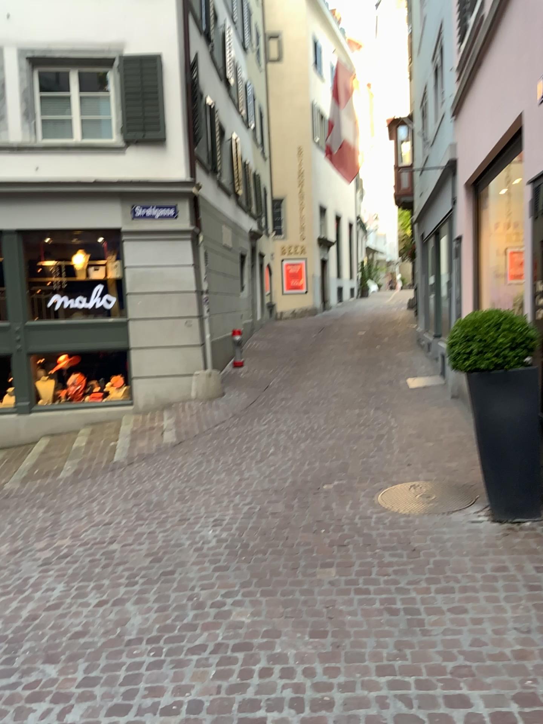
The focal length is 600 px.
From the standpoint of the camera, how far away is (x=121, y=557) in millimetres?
3848

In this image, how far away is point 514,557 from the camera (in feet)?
10.7

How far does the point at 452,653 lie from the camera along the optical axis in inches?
96.0

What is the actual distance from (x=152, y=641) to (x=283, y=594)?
69 cm

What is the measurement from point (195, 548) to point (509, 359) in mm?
2290

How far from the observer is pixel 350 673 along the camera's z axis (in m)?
2.37

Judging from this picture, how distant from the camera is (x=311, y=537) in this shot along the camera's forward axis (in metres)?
3.80

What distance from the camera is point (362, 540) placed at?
3.68m

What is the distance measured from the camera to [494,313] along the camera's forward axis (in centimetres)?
394

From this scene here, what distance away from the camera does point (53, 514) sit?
16.3 feet

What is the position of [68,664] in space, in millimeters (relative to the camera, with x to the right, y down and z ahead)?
(-893, 1371, 2654)

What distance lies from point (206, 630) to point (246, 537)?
3.72 ft

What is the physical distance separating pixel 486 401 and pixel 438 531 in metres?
0.86

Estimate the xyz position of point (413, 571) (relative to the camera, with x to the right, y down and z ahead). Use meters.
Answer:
(0.76, 1.16, 3.20)

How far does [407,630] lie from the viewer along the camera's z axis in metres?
2.63

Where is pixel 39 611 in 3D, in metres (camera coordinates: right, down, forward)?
(-1.24, 1.37, 3.22)
